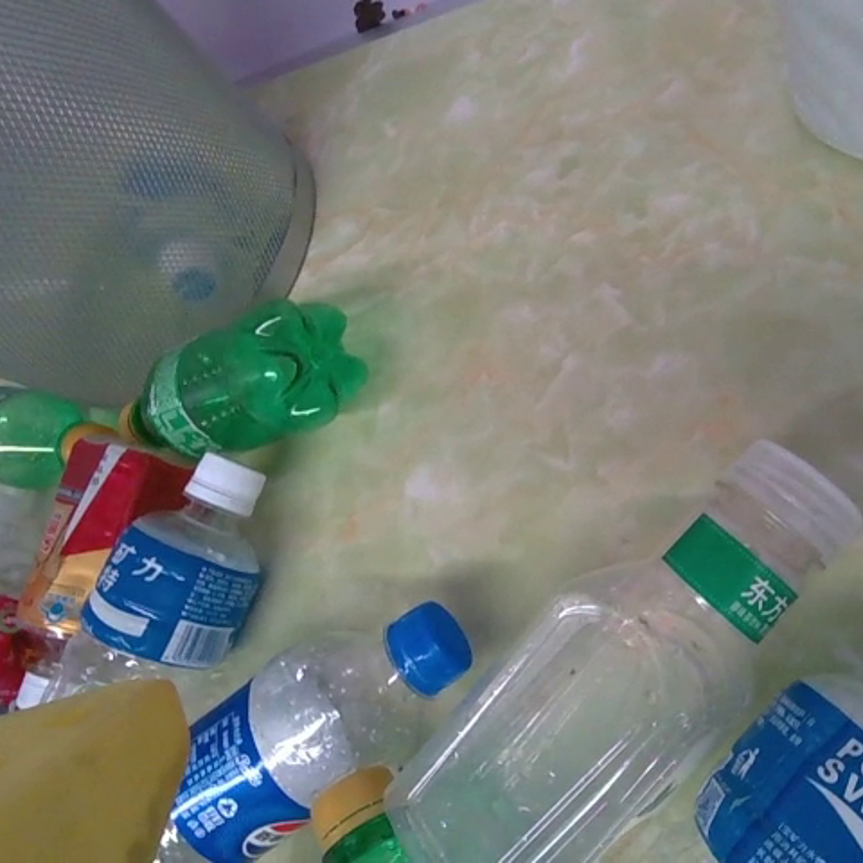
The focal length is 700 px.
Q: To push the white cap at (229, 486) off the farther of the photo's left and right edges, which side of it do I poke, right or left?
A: left
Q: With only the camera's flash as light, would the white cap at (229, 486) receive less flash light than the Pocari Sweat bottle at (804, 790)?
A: yes
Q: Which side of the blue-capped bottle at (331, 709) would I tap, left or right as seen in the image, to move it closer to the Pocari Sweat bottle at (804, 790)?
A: left
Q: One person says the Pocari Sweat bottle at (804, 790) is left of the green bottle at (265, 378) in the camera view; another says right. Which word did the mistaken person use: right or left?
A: left
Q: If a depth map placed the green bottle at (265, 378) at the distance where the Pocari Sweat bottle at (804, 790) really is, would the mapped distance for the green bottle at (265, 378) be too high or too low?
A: too low
